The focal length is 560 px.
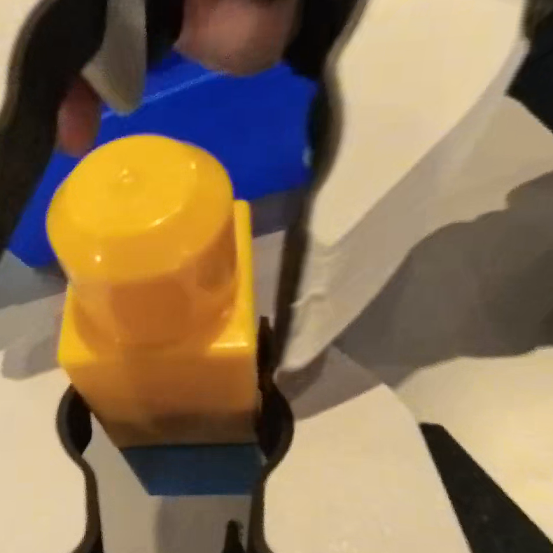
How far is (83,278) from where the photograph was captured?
0.07m

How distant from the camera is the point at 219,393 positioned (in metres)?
0.09

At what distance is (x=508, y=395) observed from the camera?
281 mm

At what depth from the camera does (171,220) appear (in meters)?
0.07
